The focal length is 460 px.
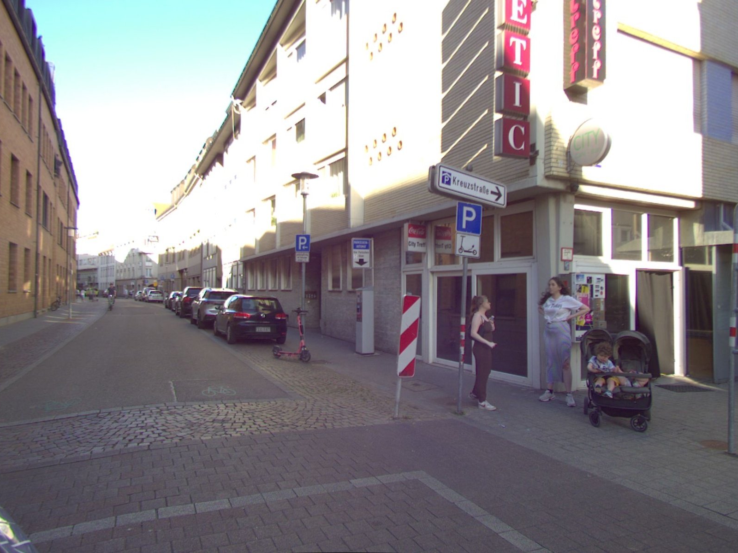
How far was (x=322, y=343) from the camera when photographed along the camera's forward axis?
14038 mm

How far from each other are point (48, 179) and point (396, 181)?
27472 millimetres

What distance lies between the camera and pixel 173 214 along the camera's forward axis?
6163cm

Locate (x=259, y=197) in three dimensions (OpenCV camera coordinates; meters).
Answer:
(-5.32, -3.73, 22.16)

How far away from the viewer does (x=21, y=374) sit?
7.95 meters

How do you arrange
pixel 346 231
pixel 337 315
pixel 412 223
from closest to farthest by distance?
pixel 412 223 < pixel 346 231 < pixel 337 315

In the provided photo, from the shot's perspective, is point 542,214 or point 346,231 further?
point 346,231

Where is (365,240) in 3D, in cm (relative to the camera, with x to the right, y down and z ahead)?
(-10, -90, 1166)

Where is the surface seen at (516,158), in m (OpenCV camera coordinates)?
(2.42, -1.90, 7.70)

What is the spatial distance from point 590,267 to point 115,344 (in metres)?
11.7

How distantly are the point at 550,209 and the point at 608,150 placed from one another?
1227 mm

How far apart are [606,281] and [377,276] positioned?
19.2 feet

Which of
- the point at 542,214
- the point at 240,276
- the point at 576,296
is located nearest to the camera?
the point at 576,296

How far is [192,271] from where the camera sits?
46.9 m

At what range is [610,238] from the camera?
7.98 metres

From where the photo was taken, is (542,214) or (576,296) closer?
(576,296)

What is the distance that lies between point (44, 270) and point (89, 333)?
664 inches

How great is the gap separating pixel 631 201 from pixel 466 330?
4.29m

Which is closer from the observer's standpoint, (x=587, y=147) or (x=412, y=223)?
(x=587, y=147)

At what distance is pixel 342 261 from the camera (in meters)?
14.7

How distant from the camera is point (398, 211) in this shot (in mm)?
10692

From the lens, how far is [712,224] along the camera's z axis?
8.61m

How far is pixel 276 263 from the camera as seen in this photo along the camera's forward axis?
22.3 metres
